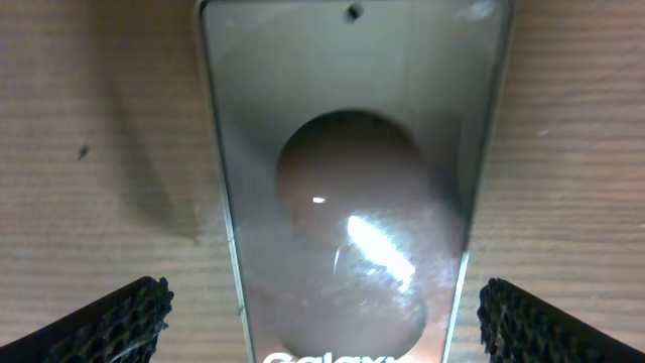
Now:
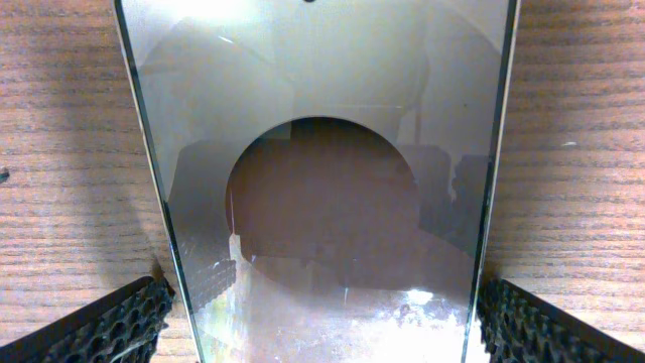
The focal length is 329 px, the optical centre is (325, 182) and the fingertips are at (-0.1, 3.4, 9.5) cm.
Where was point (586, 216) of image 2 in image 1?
[552, 190]
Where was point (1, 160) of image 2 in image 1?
[81, 139]
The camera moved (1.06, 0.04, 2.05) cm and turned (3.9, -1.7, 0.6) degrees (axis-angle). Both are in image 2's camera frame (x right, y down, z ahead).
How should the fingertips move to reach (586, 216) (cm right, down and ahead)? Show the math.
Same point in image 1: (552, 190)
Lens distortion: small
Corrected for the turn = (552, 190) rotated by (-3.9, 1.7, -0.6) degrees = (568, 210)
Shift in x = 568 − 586 = -18 px
Pixels from centre = 568 − 325 = 243 px
Depth = (focal length × move right − pixels from centre × move ahead) / shift = (329 × 1.06 − 243 × 2.05) / (-18) = (348.74 − 498.15) / (-18) = -149.41 / (-18) = 8.3 cm
Right of the camera = (x − centre x) × depth / focal length = (586 − 325) × 8.3 / 329 = 6.6 cm
Down from the camera = (y − centre y) × depth / focal length = (216 − 182) × 8.3 / 329 = 0.9 cm
Offset = (right, down, depth) − fingertips = (6.6, 0.9, 8.3) − (-0.1, 3.4, 9.5) = (6.7, -2.5, -1.2) cm
Is that point where the fingertips would close? no
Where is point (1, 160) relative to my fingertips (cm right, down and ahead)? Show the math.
Same point in image 1: (81, 139)
Lens distortion: small
Corrected for the turn = (81, 139) rotated by (-3.9, 1.7, -0.6) degrees = (97, 165)
Shift in x = 97 − 1 = 96 px
Pixels from centre = 97 − 325 = -228 px
Depth = (focal length × move right − pixels from centre × move ahead) / shift = (329 × 1.06 − (-228) × 2.05) / 96 = (348.74 − (-467.4)) / 96 = 816.14 / 96 = 8.5 cm
Right of the camera = (x − centre x) × depth / focal length = (1 − 325) × 8.5 / 329 = -8.4 cm
Down from the camera = (y − centre y) × depth / focal length = (160 − 182) × 8.5 / 329 = -0.6 cm
Offset = (right, down, depth) − fingertips = (-8.4, -0.6, 8.5) − (-0.1, 3.4, 9.5) = (-8.3, -4.0, -1.0) cm
Is that point where the fingertips would close? no
